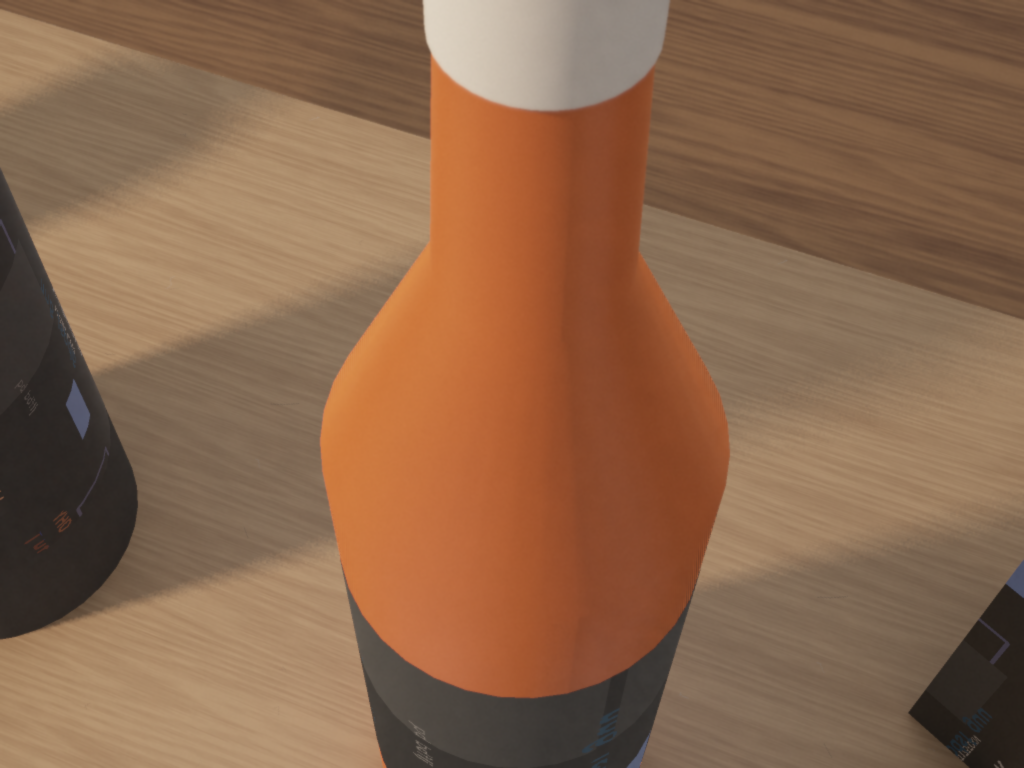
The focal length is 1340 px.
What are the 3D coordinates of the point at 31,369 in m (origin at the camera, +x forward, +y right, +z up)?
(0.350, -0.125, 0.004)

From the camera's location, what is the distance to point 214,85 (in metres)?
0.558

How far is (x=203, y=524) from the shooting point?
0.446 metres

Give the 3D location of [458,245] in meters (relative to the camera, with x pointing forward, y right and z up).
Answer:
(0.188, -0.007, 0.019)

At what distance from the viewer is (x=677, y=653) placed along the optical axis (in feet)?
1.390

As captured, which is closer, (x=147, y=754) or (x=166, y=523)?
(x=147, y=754)

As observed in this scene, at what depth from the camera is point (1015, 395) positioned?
0.480 meters

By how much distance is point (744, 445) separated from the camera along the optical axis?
46.6 centimetres

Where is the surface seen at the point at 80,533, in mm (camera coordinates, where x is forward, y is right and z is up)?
(407, -131, -45)

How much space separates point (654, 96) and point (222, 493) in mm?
1383

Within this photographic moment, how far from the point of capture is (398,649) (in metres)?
0.261

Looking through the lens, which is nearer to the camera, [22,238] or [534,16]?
[534,16]

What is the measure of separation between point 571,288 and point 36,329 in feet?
0.677

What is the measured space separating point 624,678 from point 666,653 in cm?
1.7

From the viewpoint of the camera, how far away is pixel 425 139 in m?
0.544

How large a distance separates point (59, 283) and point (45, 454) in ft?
0.481

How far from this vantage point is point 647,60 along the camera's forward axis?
0.162 metres

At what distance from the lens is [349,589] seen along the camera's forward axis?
0.271 metres

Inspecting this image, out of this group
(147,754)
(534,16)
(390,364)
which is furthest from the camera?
(147,754)

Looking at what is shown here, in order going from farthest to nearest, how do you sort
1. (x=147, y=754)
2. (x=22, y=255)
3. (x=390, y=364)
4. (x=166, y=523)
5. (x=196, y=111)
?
1. (x=196, y=111)
2. (x=166, y=523)
3. (x=147, y=754)
4. (x=22, y=255)
5. (x=390, y=364)

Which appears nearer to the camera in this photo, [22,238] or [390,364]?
[390,364]

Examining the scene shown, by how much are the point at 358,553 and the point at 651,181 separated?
4.800ft

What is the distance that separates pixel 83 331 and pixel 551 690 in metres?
0.294
